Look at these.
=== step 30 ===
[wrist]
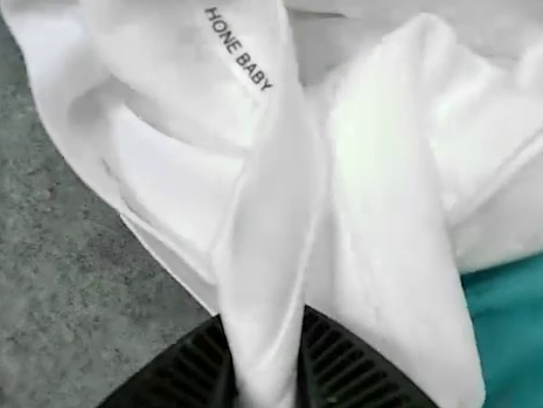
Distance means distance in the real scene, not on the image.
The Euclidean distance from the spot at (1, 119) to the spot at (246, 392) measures 15.5 cm.
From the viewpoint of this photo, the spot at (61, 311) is 19.9 cm away.
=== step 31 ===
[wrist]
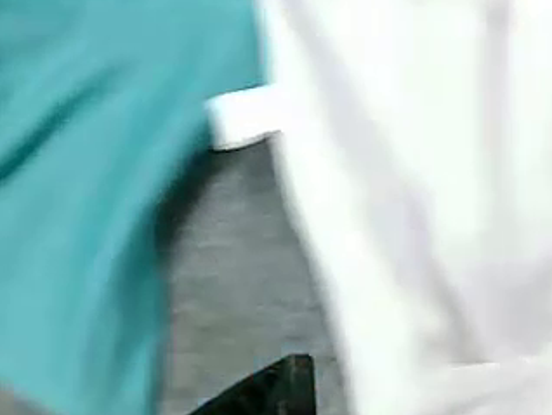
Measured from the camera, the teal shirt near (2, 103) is 22.5 cm away.
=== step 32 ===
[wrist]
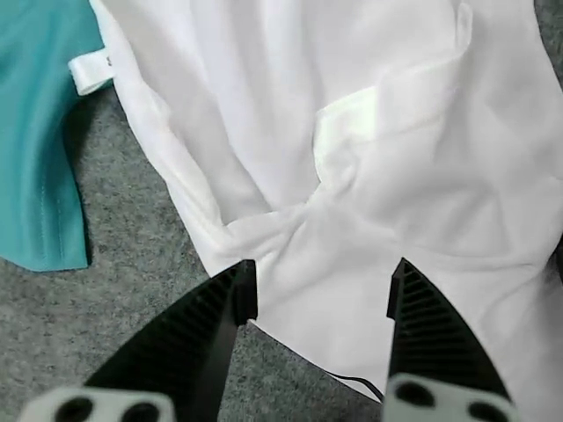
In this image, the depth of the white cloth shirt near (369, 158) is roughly 18.2 cm.
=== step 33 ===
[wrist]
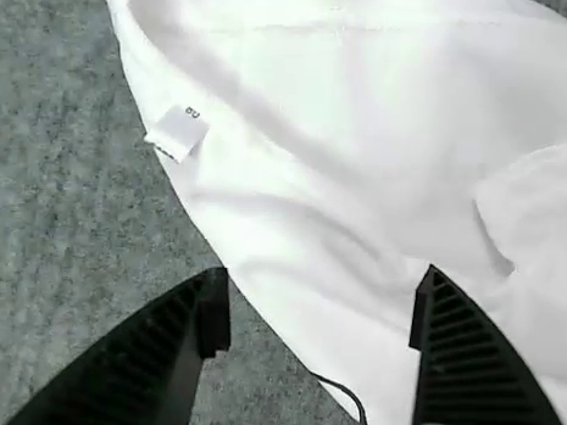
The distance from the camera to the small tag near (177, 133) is 18.3 cm.
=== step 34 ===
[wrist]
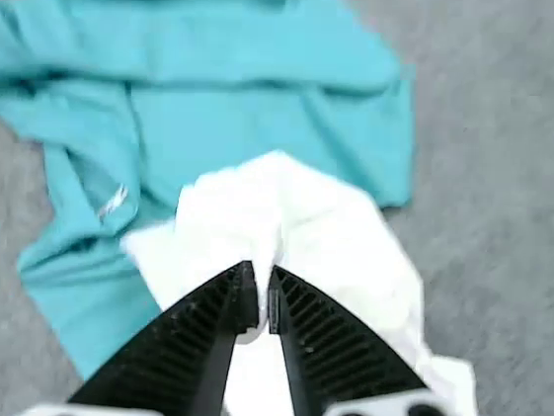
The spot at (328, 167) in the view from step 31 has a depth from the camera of 21.4 cm.
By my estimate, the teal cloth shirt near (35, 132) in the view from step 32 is 16.8 cm from the camera.
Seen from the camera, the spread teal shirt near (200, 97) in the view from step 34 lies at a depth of 28.5 cm.
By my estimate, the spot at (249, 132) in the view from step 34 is 28.6 cm from the camera.
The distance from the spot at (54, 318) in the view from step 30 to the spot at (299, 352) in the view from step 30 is 12.1 cm.
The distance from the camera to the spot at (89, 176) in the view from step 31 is 21.3 cm.
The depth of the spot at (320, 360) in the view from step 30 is 10.6 cm.
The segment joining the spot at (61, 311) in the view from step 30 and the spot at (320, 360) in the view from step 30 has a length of 12.8 cm.
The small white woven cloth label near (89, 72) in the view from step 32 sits 16.6 cm from the camera.
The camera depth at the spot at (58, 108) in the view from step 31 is 22.1 cm.
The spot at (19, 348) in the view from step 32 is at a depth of 20.7 cm.
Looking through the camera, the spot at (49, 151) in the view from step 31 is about 22.1 cm away.
